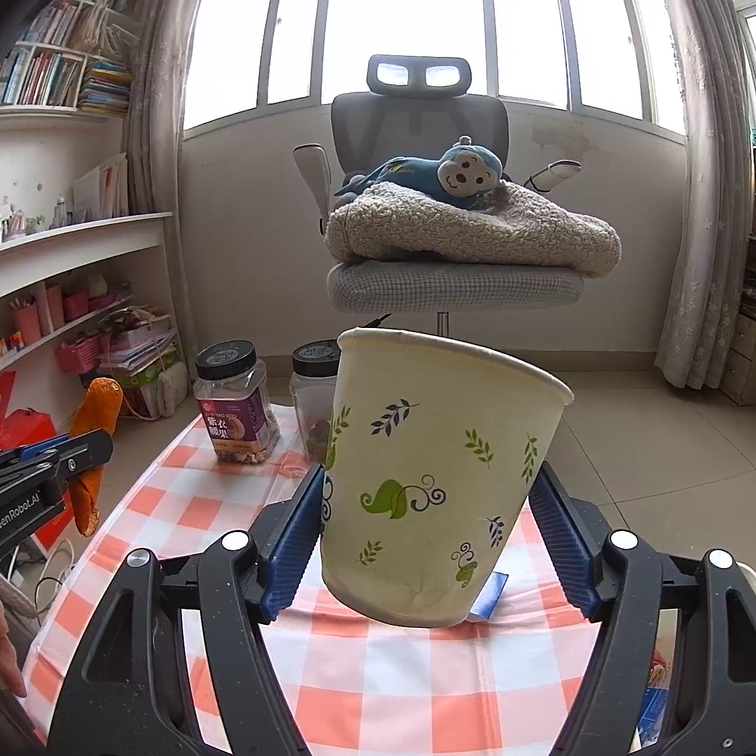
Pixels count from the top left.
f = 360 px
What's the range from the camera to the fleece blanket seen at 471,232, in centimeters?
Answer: Around 53.0 cm
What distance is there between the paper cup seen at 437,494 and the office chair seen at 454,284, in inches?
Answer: Around 18.9 in
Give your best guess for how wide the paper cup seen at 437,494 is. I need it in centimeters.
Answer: Around 5.8 cm
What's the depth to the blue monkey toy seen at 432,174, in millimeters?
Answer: Around 581 mm
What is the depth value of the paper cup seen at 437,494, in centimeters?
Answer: Around 8.5 cm
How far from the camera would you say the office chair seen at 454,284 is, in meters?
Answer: Around 0.531 m
